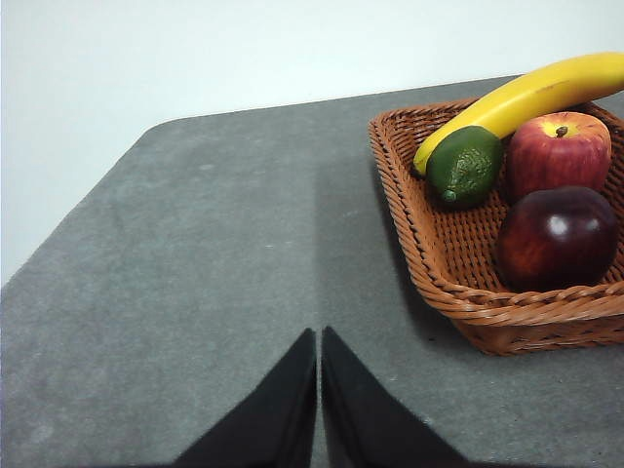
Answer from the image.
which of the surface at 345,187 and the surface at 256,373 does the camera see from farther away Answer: surface at 345,187
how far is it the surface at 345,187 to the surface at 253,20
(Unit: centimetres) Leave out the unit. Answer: 35.0
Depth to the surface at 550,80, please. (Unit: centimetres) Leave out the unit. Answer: 37.6
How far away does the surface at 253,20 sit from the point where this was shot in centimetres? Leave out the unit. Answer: 64.6
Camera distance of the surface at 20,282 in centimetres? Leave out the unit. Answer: 37.9
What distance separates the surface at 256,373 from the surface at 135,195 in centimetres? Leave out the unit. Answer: 31.4
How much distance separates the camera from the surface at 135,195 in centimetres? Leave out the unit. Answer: 49.7
